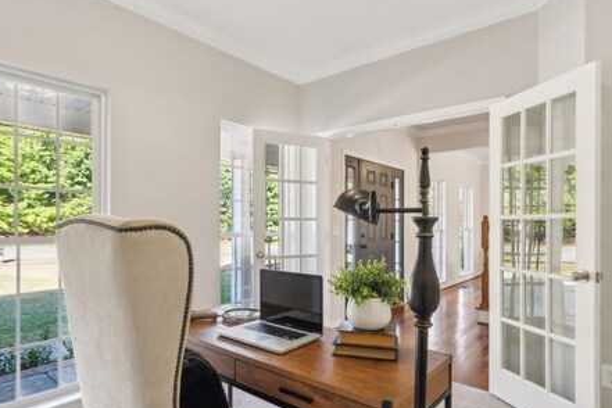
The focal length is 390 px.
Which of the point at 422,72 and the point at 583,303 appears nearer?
the point at 583,303

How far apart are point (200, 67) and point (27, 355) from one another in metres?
2.44

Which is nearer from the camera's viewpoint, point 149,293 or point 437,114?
point 149,293

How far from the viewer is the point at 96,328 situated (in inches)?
36.9

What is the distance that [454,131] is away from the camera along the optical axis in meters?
6.17

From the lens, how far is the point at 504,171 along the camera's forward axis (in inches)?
110

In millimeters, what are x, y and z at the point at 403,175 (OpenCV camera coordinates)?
(1563, -439, 6537)

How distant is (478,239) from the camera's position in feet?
30.4

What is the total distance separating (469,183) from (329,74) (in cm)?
602

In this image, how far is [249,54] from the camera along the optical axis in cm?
355

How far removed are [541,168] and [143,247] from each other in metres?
2.52

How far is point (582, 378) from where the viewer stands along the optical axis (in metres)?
2.12

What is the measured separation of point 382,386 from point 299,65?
333cm

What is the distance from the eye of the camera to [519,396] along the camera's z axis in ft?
8.28

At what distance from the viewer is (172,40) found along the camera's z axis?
3.00 m

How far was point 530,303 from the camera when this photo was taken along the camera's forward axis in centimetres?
254

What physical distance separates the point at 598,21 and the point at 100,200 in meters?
3.20

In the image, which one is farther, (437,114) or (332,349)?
(437,114)

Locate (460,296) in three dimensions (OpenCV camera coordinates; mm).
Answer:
(2589, 1581, 6676)

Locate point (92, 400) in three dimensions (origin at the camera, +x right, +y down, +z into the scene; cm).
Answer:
(-60, 55, 104)

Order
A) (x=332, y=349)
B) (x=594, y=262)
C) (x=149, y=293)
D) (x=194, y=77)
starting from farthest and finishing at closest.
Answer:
(x=194, y=77)
(x=594, y=262)
(x=332, y=349)
(x=149, y=293)

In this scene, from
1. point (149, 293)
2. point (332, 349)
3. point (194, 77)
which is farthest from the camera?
point (194, 77)

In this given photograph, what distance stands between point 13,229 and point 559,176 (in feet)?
10.6
